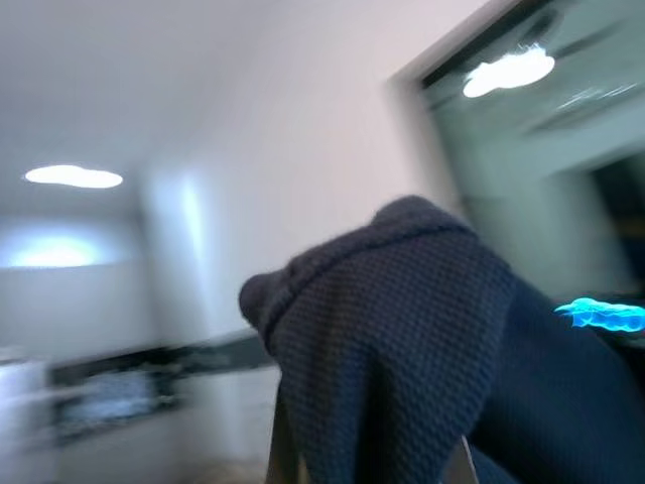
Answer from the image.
Guess how far pixel <503, 282> is from the lens.
0.082 meters, roughly.
distance camera pixel <547, 347>
0.130 meters from the camera.
Give the depth of pixel <424, 465> relative to the camera.
Maybe 0.075 meters.
